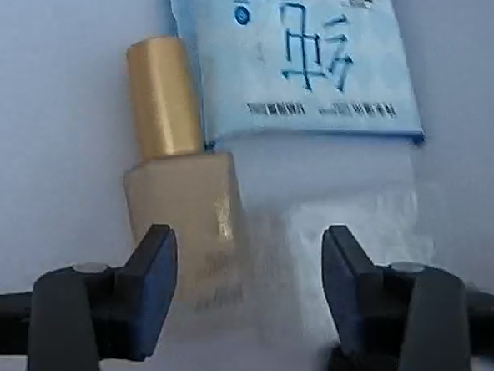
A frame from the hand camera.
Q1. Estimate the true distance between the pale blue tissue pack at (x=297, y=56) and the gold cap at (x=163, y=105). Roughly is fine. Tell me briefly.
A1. 68 millimetres

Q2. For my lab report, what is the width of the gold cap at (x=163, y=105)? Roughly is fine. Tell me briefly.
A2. That'd be about 24 millimetres.

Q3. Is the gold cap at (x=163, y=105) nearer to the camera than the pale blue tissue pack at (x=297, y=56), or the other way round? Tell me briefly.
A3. That's the gold cap.

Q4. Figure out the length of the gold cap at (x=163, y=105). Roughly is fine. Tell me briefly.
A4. Maybe 46 millimetres.

